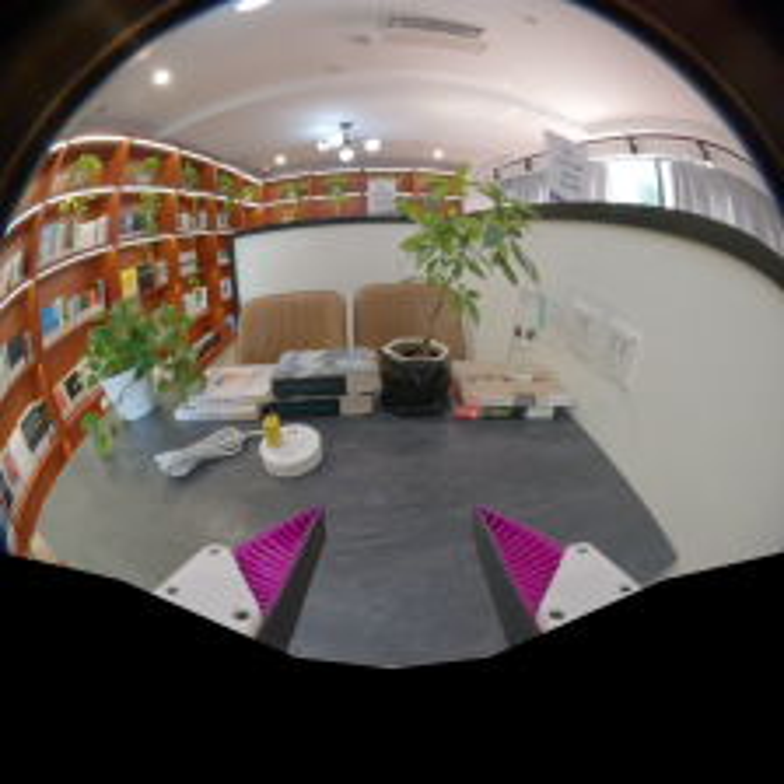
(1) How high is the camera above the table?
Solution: 12.5 in
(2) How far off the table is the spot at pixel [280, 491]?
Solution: 0.0 in
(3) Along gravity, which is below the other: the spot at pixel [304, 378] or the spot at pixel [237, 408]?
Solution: The spot at pixel [237, 408]
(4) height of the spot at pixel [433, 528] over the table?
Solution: 0.0 in
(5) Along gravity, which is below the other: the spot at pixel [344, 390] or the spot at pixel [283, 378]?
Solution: The spot at pixel [344, 390]
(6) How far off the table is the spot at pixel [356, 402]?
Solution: 1.1 in
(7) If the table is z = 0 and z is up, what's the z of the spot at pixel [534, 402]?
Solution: 1.4 in
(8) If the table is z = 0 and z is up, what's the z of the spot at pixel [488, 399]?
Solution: 1.7 in
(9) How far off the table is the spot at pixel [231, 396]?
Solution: 1.8 in
